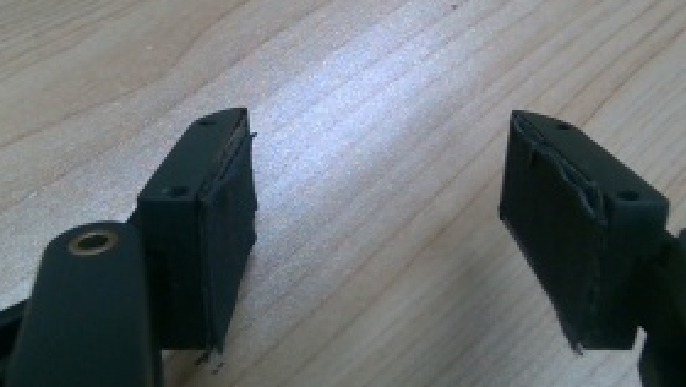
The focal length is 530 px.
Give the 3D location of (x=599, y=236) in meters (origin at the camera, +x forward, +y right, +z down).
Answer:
(0.072, 0.034, 0.006)

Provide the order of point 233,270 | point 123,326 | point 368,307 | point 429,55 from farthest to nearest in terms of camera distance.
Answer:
point 429,55, point 368,307, point 233,270, point 123,326

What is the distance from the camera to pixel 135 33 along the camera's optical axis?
0.118 m

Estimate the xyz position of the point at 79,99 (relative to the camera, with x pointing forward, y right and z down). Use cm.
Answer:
(11.1, -5.6, -2.0)

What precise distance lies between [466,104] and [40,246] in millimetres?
97

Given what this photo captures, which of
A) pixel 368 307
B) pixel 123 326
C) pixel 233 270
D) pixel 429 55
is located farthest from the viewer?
pixel 429 55

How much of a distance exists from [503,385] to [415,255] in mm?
31

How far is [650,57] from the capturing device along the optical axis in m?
0.146

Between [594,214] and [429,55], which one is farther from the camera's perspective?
[429,55]

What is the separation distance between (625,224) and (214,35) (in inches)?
3.71

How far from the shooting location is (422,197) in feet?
0.392

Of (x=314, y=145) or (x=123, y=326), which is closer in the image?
(x=123, y=326)

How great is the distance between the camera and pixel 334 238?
113 millimetres

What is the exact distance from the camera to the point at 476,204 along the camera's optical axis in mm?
121

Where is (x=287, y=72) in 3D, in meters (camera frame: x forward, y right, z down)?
(0.123, -0.013, -0.028)

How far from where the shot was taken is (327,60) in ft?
0.412

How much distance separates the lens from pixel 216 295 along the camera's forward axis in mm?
78

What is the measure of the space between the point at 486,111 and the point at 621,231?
2.55 inches

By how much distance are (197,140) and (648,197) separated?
6.6cm

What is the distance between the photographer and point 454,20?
137 millimetres

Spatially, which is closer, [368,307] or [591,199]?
[591,199]

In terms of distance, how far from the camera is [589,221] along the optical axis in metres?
0.073
